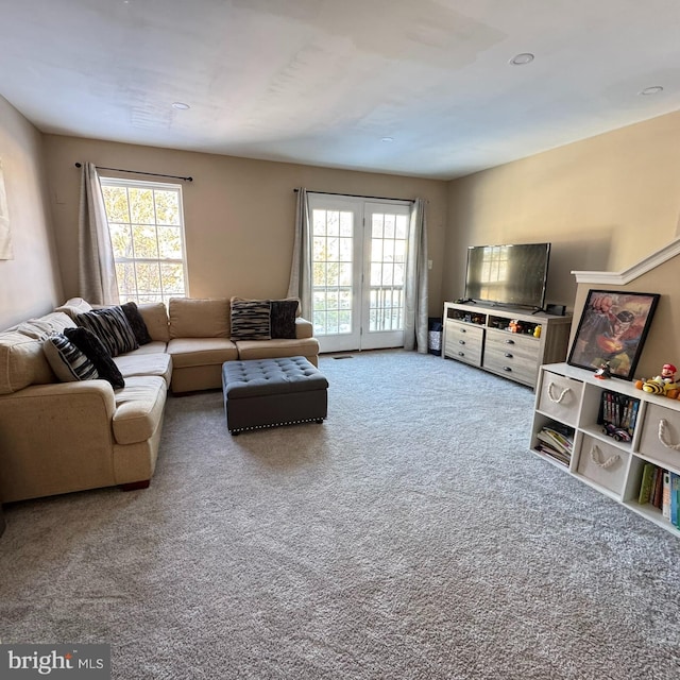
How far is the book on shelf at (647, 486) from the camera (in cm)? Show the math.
Opposite edges: (650, 463), (645, 504)
Real span ≈ 22.4 cm
Span in pixels = √((650 - 645)² + (504 - 463)²) = 41 px
Focal length ≈ 360 px
Distance from the camera = focal length × real span / span in pixels = 360 × 22.4 / 41 = 196.7 cm
